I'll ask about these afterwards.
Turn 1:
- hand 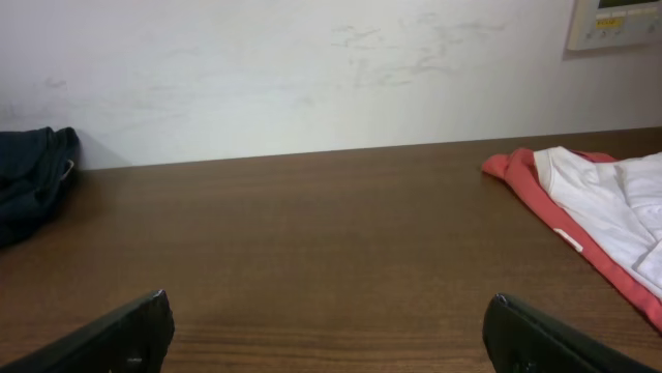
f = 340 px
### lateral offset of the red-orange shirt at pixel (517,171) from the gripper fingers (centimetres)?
25.1 centimeters right.

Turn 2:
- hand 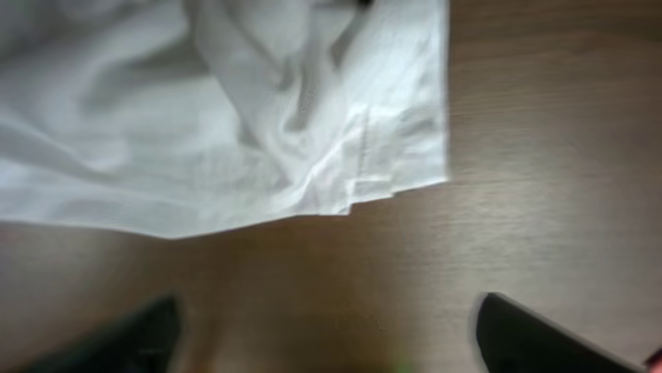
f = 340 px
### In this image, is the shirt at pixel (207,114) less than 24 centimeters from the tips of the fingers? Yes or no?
Yes.

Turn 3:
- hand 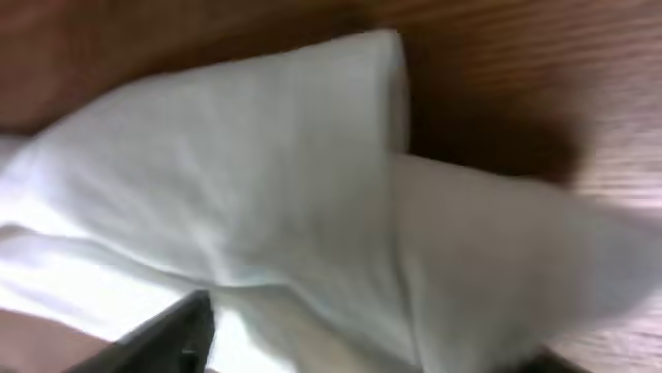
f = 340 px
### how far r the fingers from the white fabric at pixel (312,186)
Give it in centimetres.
3.5 centimeters.

